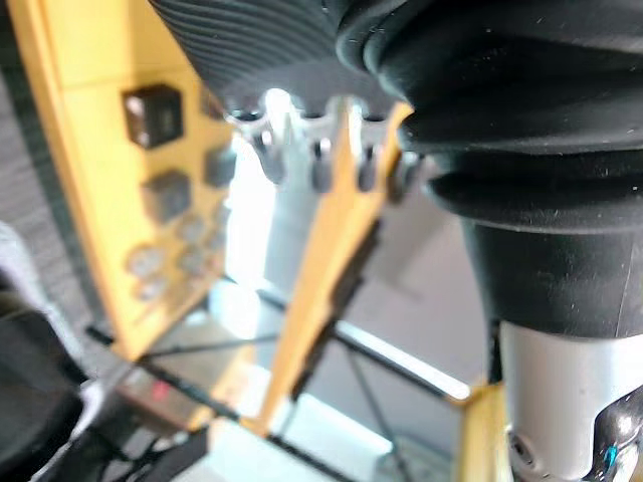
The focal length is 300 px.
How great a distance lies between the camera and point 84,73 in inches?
18.03

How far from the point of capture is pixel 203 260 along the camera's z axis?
110.3 centimetres

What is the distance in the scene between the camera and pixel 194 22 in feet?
0.23

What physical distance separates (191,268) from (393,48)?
44.05 inches

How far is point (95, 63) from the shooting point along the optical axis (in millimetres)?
466

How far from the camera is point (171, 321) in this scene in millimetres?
1118

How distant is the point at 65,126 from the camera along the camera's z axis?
478 mm

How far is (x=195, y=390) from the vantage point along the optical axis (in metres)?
1.02

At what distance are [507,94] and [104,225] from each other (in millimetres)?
780

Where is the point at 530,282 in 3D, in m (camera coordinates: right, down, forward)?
(0.052, 0.008, 0.081)

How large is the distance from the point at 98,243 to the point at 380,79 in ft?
2.55

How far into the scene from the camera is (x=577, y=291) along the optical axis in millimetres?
75

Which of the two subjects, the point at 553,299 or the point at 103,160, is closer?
the point at 553,299

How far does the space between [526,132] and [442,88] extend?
19mm

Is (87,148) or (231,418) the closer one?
(87,148)

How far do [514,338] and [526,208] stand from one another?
5.2 centimetres

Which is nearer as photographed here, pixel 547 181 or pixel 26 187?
pixel 547 181

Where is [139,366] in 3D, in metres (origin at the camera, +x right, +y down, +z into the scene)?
(-0.649, 0.385, 1.022)

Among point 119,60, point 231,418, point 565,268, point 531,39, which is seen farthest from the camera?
point 231,418

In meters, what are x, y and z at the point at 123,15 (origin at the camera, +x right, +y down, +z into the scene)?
(-0.323, -0.365, 0.463)

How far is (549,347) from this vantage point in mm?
87

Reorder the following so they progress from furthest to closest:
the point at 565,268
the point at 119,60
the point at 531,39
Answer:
the point at 119,60 > the point at 565,268 > the point at 531,39

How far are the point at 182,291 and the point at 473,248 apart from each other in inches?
45.25
